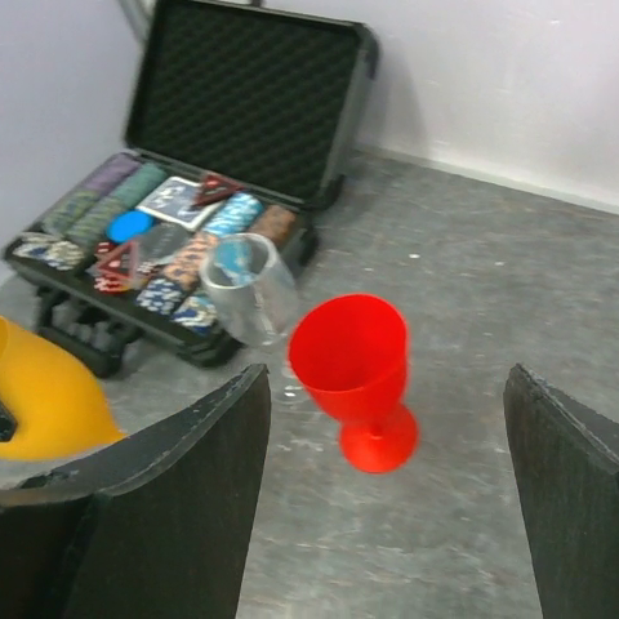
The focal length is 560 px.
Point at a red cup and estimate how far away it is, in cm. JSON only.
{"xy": [348, 341], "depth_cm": 44.0}
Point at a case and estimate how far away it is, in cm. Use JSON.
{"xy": [257, 74], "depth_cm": 67.8}
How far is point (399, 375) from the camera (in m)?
0.386
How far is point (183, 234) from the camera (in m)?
0.632
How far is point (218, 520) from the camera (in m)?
0.103
